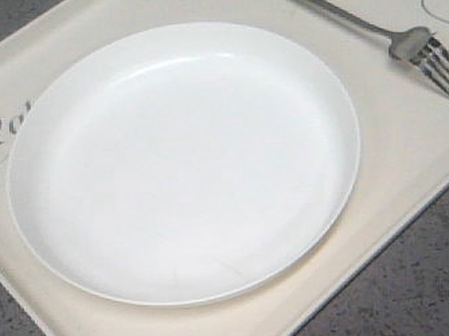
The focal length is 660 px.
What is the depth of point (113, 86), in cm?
39.4
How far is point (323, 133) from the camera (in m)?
0.363
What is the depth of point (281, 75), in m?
0.386
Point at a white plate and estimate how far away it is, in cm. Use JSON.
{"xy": [182, 164], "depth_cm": 36.3}
